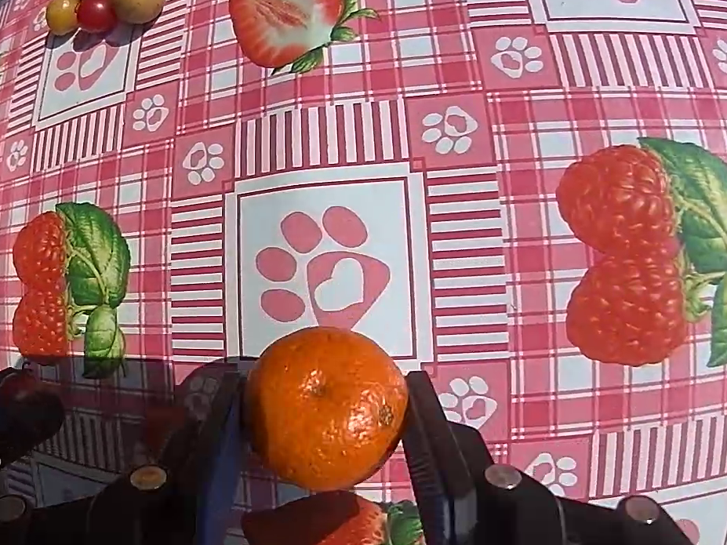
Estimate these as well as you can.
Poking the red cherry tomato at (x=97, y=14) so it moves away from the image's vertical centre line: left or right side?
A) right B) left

A

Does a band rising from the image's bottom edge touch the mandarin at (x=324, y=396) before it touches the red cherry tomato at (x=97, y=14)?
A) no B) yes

B

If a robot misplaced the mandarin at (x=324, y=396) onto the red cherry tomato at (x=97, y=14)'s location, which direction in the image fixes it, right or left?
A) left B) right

B

